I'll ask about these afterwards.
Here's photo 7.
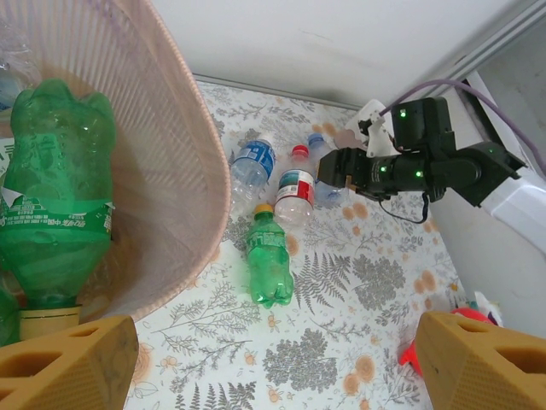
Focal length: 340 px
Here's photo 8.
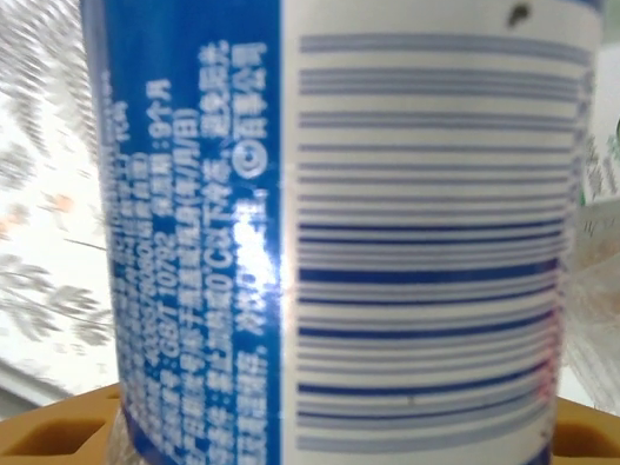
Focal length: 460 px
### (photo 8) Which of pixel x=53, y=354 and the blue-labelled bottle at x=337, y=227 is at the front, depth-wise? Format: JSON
{"answer": "blue-labelled bottle at x=337, y=227"}

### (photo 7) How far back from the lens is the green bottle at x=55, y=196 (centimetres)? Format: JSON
{"answer_cm": 19.1}

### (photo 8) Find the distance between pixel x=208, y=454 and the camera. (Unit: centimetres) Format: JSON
{"answer_cm": 5.2}

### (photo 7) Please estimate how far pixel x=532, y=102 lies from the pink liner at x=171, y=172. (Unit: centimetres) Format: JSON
{"answer_cm": 87.0}

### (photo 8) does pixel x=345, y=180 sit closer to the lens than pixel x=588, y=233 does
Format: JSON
{"answer": true}

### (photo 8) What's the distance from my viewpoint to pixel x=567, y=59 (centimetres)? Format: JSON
{"answer_cm": 5.1}

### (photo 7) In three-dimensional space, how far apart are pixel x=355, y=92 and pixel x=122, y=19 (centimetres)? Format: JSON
{"answer_cm": 76.3}

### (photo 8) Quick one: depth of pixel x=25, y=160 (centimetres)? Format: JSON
{"answer_cm": 24.0}

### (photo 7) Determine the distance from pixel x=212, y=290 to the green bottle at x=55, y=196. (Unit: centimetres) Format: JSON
{"answer_cm": 30.9}

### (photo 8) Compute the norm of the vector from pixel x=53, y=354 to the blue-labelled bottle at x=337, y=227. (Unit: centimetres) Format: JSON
{"answer_cm": 24.1}

